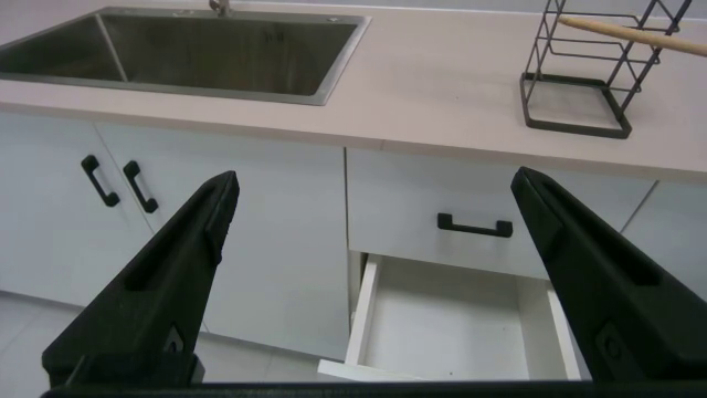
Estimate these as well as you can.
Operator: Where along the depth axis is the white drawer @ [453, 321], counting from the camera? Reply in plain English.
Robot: From the viewpoint of this photo, the white drawer @ [453, 321] is 0.702 m away.
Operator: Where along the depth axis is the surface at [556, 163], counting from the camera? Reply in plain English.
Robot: From the viewpoint of this photo, the surface at [556, 163] is 0.415 m away.
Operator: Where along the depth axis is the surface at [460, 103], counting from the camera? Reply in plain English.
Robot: From the viewpoint of this photo, the surface at [460, 103] is 0.512 m away.
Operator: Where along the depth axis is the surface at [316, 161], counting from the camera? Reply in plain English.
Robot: From the viewpoint of this photo, the surface at [316, 161] is 0.499 m away.
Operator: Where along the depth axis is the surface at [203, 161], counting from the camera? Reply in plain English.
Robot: From the viewpoint of this photo, the surface at [203, 161] is 0.539 m away.
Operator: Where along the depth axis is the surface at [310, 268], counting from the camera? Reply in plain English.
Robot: From the viewpoint of this photo, the surface at [310, 268] is 0.665 m away.
